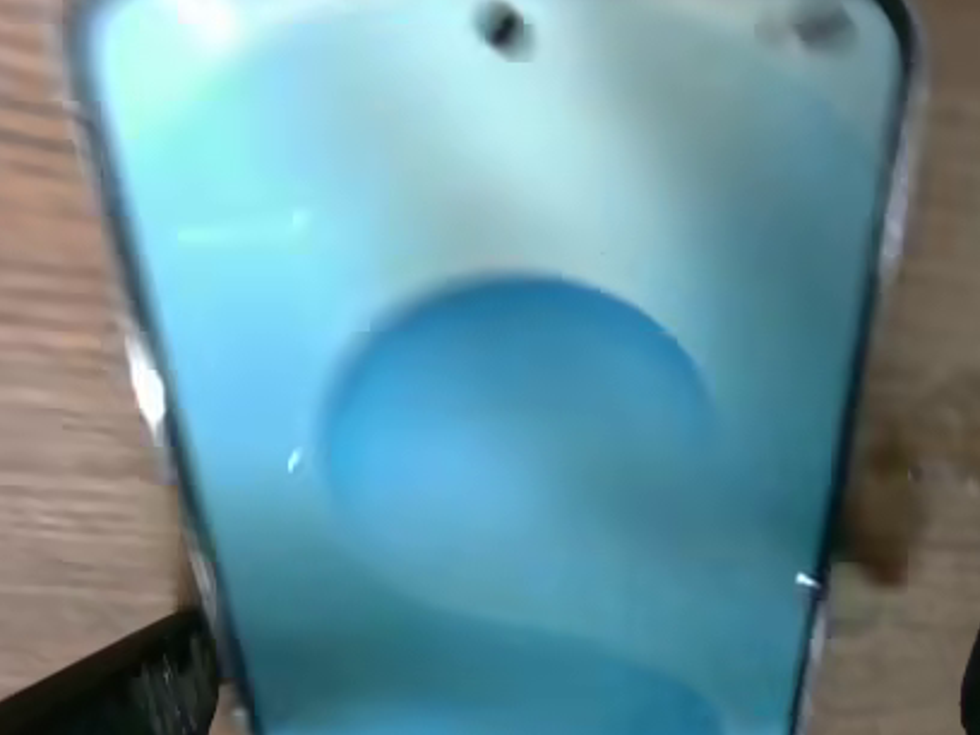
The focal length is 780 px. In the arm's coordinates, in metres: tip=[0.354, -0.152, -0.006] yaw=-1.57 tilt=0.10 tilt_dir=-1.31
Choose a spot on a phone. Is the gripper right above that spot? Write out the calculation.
Phone: pixel (505, 428)
Going straight down, the gripper lands at: (594, 652)
Gap right in the picture ≈ -0.009 m
Gap up in the picture ≈ 0.031 m
Picture right, in the arm's axes = (cos(yaw), sin(yaw)) = (cos(-1.57), sin(-1.57)) = (0.001, -1.000)
Picture up, in the arm's axes = (-sin(yaw), cos(yaw)) = (1.000, 0.001)
Move = gap right × picture right + gap up × picture up = -0.009 × (0.001, -1.000) + 0.031 × (1.000, 0.001) = (0.031, 0.009) m
Target = tip + move = (0.354, -0.152) + (0.031, 0.009) = (0.385, -0.143) m
Distance to move = √(0.031² + 0.009²) = 0.032 m
Lined up (within 0.02 m)? 0.032 ≥ 0.02, so no
